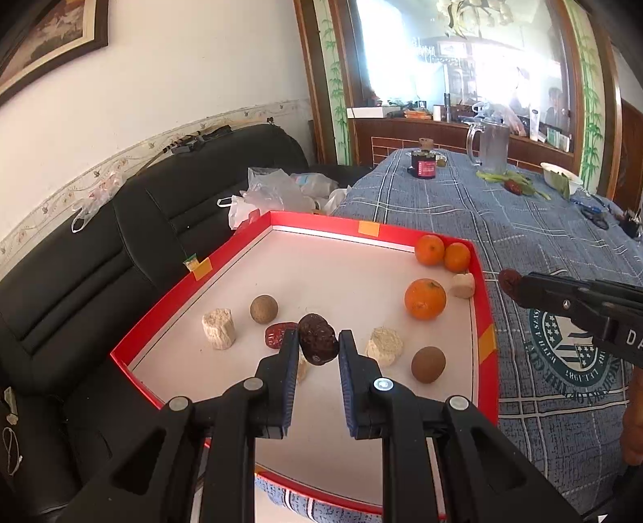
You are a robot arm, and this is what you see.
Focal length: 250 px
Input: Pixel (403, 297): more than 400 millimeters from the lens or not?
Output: no
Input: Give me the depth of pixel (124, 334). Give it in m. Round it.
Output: 0.65 meters
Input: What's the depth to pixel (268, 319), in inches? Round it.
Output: 8 inches
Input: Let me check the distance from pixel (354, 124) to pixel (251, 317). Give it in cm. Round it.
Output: 137 centimeters
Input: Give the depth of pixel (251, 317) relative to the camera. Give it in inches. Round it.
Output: 8 inches
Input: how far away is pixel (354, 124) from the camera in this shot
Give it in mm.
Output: 1261 millimeters
